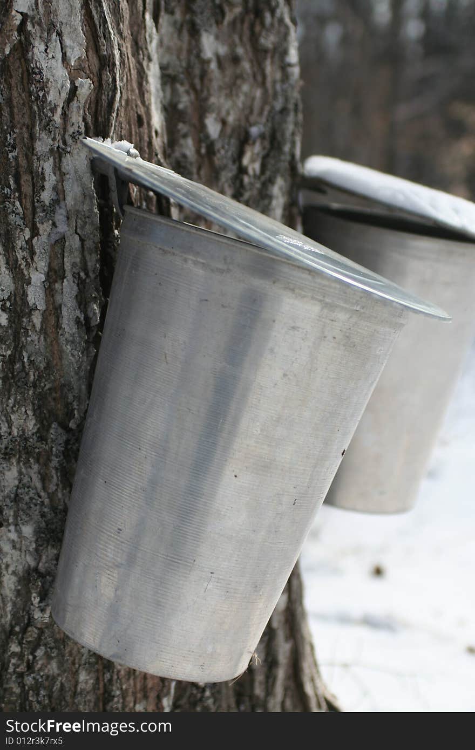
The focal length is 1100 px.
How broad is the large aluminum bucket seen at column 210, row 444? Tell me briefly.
Just about 17.8 cm.
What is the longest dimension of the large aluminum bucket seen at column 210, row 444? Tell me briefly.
30.4 cm.
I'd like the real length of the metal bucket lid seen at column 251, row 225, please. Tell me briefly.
It's 26.7 cm long.
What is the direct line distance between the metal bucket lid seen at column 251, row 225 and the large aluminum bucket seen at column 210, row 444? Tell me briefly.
Estimated: 15.7 cm.
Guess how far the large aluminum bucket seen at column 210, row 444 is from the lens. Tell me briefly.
About 76.3 cm from the camera.
